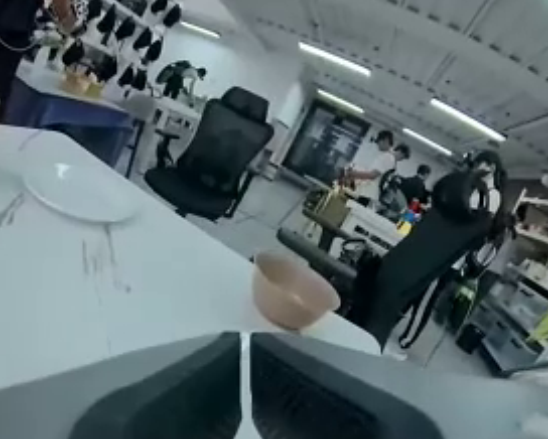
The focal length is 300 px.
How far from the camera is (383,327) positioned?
919mm

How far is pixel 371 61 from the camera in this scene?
450.6 centimetres

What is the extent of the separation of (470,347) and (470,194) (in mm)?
3074

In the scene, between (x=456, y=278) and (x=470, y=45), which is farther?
(x=470, y=45)

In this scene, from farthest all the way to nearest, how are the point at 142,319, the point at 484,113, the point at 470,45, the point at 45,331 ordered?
1. the point at 484,113
2. the point at 470,45
3. the point at 142,319
4. the point at 45,331

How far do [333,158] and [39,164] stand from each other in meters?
4.949

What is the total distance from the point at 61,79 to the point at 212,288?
2.081 meters

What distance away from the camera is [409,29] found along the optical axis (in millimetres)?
2945

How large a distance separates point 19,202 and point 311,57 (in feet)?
17.151

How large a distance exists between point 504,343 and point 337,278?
3150 mm

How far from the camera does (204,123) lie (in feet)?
6.490

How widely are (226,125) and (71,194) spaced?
1.735 metres

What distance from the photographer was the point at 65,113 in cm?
129.8

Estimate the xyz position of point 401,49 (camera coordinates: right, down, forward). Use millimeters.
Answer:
(1857, -2348, 3799)

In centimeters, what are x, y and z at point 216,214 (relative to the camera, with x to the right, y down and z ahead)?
(-32.8, -2.7, 172.8)

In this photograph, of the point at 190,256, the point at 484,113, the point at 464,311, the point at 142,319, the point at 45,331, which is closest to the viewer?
the point at 45,331

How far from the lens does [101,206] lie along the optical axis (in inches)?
14.81

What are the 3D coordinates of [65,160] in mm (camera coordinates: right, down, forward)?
(-347, -94, 434)

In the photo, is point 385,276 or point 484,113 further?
point 484,113

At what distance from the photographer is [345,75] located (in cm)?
474.1

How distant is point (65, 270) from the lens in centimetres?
23.9

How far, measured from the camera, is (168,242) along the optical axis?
0.397m
